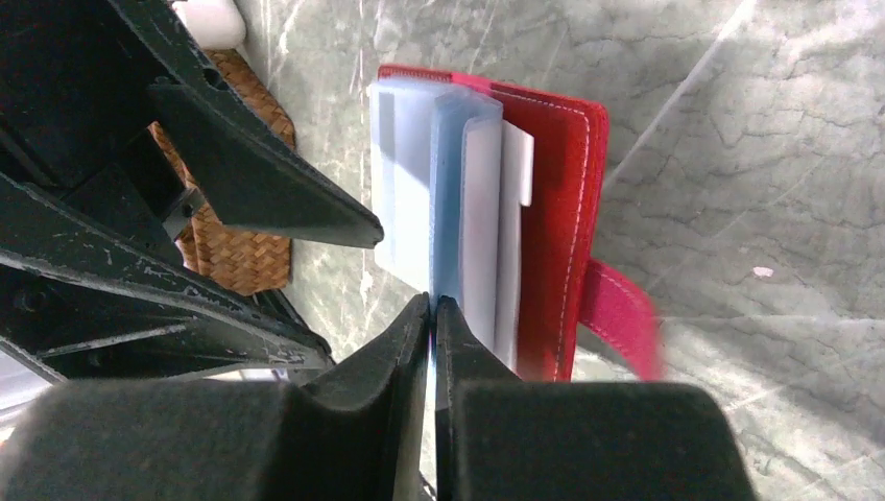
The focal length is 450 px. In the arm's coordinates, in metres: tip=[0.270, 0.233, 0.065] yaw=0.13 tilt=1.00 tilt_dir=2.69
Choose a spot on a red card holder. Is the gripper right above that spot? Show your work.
Red card holder: at (576, 291)
Going straight down, the gripper lands at: (543, 264)
Offset right in the image ≈ 0.043 m
Offset up in the image ≈ 0.018 m (as if seen from straight overhead; perspective puts the point's pixel below the landing spot)
Image right, in the arm's axes = (cos(yaw), sin(yaw)) = (cos(0.13), sin(0.13)) = (0.992, 0.130)
Image up, in the arm's axes = (-sin(yaw), cos(yaw)) = (-0.130, 0.992)
Move = offset right × image right + offset up × image up = 0.043 × (0.992, 0.130) + 0.018 × (-0.130, 0.992) = (0.040, 0.023) m
Goal = tip + move = (0.270, 0.233) + (0.040, 0.023) = (0.310, 0.256) m
Length of the move = √(0.040² + 0.023²) = 0.046 m
Lined up (within 0.02 m)? 0.046 ≥ 0.02, so no
